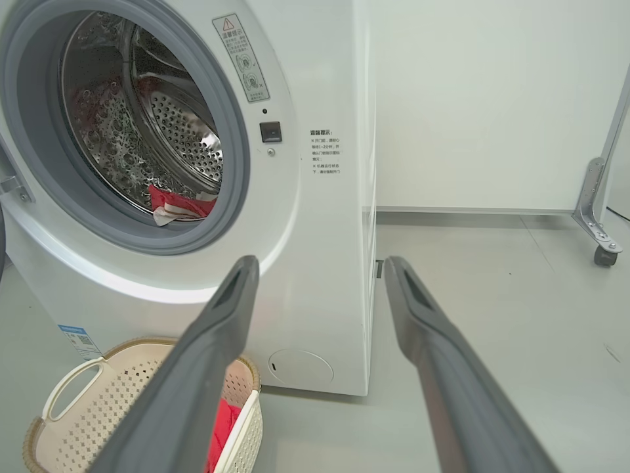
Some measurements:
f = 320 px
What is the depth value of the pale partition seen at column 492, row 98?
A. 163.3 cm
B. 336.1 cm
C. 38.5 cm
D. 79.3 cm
D. 79.3 cm
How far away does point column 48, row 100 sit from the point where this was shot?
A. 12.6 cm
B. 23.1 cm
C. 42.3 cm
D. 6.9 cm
C. 42.3 cm
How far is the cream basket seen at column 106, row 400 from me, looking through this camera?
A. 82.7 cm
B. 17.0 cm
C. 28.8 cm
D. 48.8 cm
D. 48.8 cm
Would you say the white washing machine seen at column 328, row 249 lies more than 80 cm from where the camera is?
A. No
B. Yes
A. No
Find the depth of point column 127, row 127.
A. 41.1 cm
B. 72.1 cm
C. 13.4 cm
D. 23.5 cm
B. 72.1 cm
